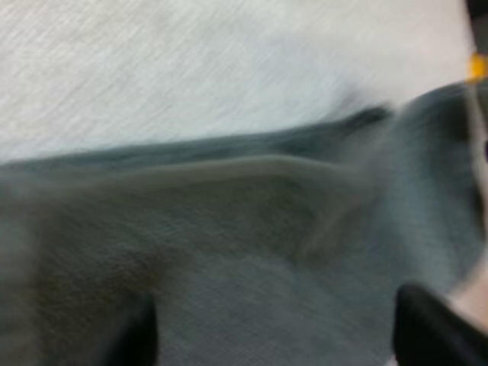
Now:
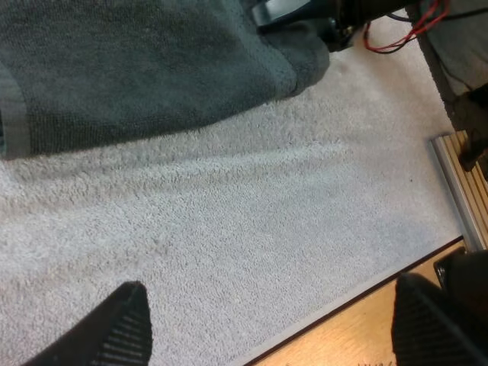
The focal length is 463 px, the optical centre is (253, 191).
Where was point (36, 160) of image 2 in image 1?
out of view
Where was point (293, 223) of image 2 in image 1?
out of view
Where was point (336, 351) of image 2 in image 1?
out of view
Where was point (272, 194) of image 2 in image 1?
out of view
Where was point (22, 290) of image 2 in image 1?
out of view
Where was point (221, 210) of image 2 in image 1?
out of view
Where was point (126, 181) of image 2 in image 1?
out of view
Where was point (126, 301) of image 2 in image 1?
on the gripper
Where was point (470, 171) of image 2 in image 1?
out of view
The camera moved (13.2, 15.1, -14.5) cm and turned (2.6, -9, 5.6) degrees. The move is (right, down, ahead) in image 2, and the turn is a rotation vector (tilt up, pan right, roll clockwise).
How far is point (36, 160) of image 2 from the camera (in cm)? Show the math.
In image 1: out of view, so can't triangulate
Depth by eye ~ 28.8 cm
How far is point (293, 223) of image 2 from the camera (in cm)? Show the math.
In image 1: out of view, so can't triangulate
Depth by eye ~ 40.3 cm
